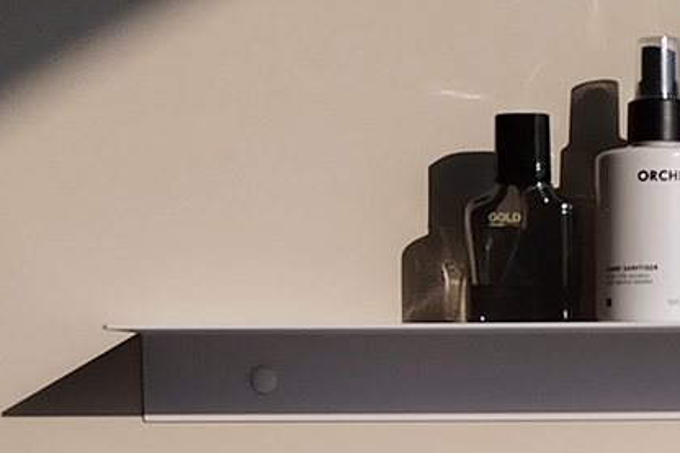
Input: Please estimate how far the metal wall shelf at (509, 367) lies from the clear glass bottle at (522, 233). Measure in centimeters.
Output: 8.2
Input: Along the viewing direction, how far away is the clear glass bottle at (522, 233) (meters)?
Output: 0.888
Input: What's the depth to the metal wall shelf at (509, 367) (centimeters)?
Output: 93.7
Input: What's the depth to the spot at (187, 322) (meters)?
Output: 0.905
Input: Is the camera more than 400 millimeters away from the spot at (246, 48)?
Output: yes
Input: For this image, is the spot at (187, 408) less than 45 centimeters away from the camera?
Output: no
